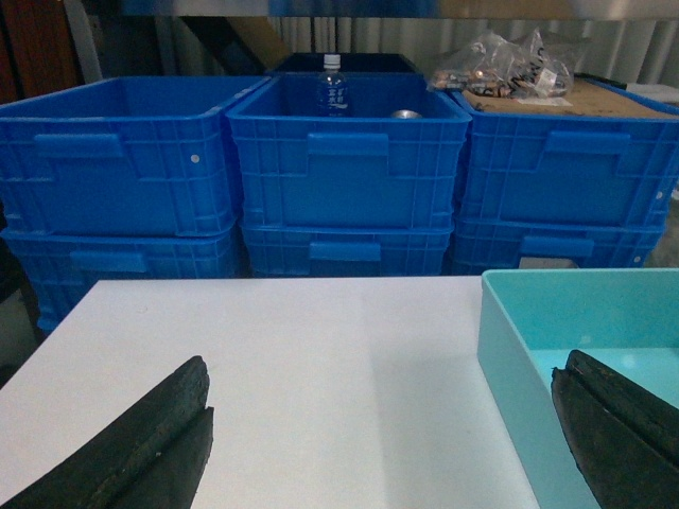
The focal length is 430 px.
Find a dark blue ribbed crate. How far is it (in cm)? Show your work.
Position in the image: (532, 169)
Edges: (561, 224), (566, 116)
Span in pixels = √((566 - 561)² + (224 - 116)²) = 108 px
Real span ≈ 16.0 cm
Depth = focal length · real span / span in pixels = 430 · 16.0 / 108 = 63.7 cm
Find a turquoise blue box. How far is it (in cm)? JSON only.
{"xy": [632, 333], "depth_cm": 45.9}
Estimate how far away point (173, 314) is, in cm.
53.0
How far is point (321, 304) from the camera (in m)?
0.547
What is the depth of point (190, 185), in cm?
54.8
